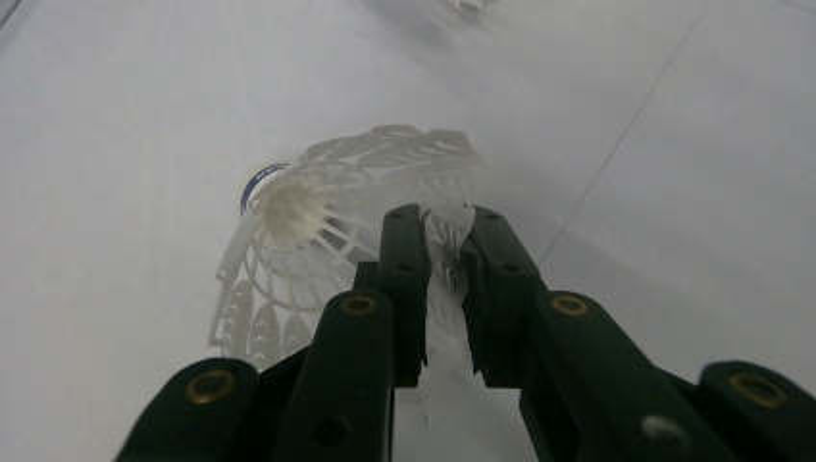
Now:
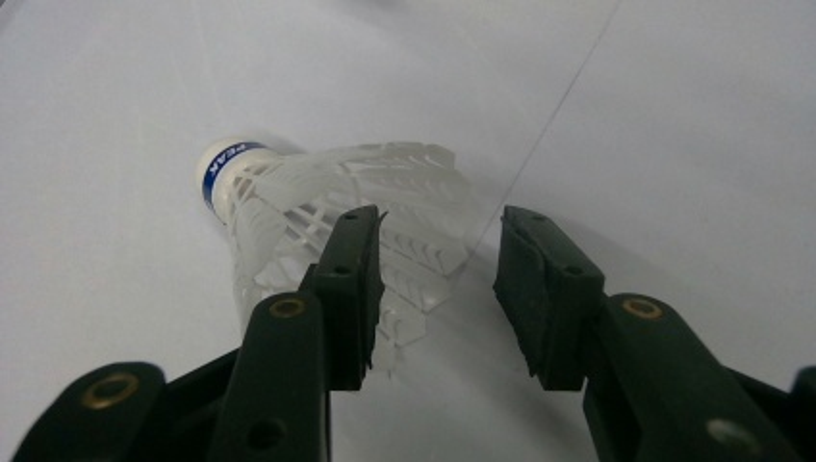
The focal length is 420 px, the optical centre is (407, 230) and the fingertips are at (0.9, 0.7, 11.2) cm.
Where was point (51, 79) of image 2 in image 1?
[74, 87]
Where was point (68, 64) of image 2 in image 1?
[93, 72]
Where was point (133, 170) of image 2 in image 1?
[164, 192]
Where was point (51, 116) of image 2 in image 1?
[74, 126]
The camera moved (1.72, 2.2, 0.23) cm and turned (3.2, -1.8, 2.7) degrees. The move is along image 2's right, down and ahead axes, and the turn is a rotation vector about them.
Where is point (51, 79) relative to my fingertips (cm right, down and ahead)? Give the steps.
In image 1: (74, 87)
Lens distortion: small
With the camera's turn undone = (74, 87) rotated by (-3.2, 1.8, -2.7) degrees = (94, 131)
Parallax in y = 131 - 79 = 52 px
Pixels from centre = 131 - 230 = -99 px
Depth = (focal length * move down - pixels from centre * move ahead) / parallax = (420 * 2.2 - (-99) * 0.23) / 52 = (924 - (-22.77)) / 52 = 946.77 / 52 = 18.2 cm
Right of the camera ~ -15.6 cm
Down from the camera ~ -6.6 cm
Offset = (right, down, depth) - fingertips = (-15.6, -6.6, 18.2) - (0.9, 0.7, 11.2) = (-16.5, -7.3, 7.0) cm
Between the fingers? no
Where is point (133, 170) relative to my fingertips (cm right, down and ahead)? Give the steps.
In image 1: (164, 192)
Lens distortion: small
With the camera's turn undone = (164, 192) rotated by (-3.2, 1.8, -2.7) degrees = (181, 227)
Parallax in y = 227 - 170 = 57 px
Pixels from centre = 227 - 230 = -3 px
Depth = (focal length * move down - pixels from centre * move ahead) / parallax = (420 * 2.2 - (-3) * 0.23) / 57 = (924 - (-0.69)) / 57 = 924.69 / 57 = 16.2 cm
Right of the camera ~ -10.7 cm
Down from the camera ~ -2.4 cm
Offset = (right, down, depth) - fingertips = (-10.7, -2.4, 16.2) - (0.9, 0.7, 11.2) = (-11.6, -3.1, 5.0) cm
Between the fingers? no
